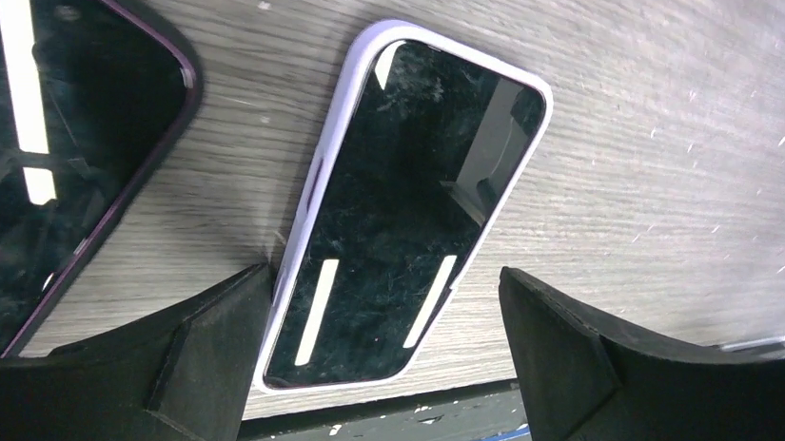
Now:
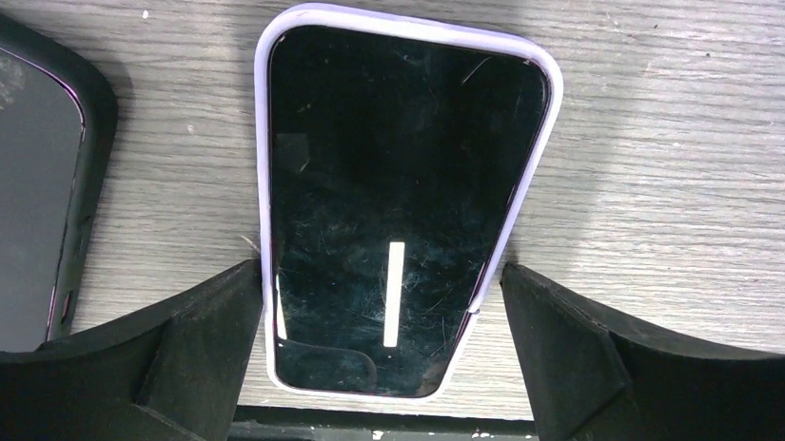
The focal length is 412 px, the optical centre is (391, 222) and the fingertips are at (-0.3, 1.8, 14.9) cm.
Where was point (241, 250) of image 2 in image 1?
[268, 247]
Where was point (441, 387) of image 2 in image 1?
[406, 367]
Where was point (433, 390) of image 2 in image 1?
[399, 369]
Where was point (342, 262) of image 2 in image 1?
[366, 249]
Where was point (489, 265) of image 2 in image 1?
[473, 250]
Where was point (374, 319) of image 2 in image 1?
[375, 303]
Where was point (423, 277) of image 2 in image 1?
[426, 260]
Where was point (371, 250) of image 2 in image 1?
[394, 237]
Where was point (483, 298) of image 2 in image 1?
[460, 280]
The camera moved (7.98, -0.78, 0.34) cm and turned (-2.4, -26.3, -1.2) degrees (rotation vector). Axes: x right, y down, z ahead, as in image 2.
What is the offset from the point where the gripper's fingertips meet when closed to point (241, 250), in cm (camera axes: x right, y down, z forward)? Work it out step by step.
In image 1: (268, 247)
Lens distortion: small
Without the rotation = (268, 247) rotated by (2.4, 26.3, 1.2) degrees = (461, 228)
Shift in x = 461 − 241 = 220 px
Pixels from centre = 461 − 391 = 70 px
Depth = (focal length × move right − pixels from centre × move ahead) ÷ shift = (412 × 7.98 − 70 × 0.34) ÷ 220 = (3287.76 − 23.8) ÷ 220 = 3263.96 ÷ 220 = 14.8 cm
Right of the camera = (x − centre x) × depth ÷ focal length = (241 − 391) × 14.8 ÷ 412 = -5.4 cm
Down from the camera = (y − centre y) × depth ÷ focal length = (250 − 222) × 14.8 ÷ 412 = 1.0 cm
Offset = (right, down, depth) − fingertips = (-5.4, 1.0, 14.8) − (-0.3, 1.8, 14.9) = (-5.1, -0.8, -0.1) cm
Between the fingers? no
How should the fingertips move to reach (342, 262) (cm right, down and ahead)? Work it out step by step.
In image 1: (366, 249)
Lens distortion: small
Without the rotation = (366, 249) rotated by (2.4, 26.3, 1.2) degrees = (564, 234)
Shift in x = 564 − 342 = 222 px
Pixels from centre = 564 − 391 = 173 px
Depth = (focal length × move right − pixels from centre × move ahead) ÷ shift = (412 × 7.98 − 173 × 0.34) ÷ 222 = (3287.76 − 58.82) ÷ 222 = 3228.94 ÷ 222 = 14.5 cm
Right of the camera = (x − centre x) × depth ÷ focal length = (342 − 391) × 14.5 ÷ 412 = -1.7 cm
Down from the camera = (y − centre y) × depth ÷ focal length = (262 − 222) × 14.5 ÷ 412 = 1.4 cm
Offset = (right, down, depth) − fingertips = (-1.7, 1.4, 14.5) − (-0.3, 1.8, 14.9) = (-1.4, -0.4, -0.4) cm
Between the fingers? yes
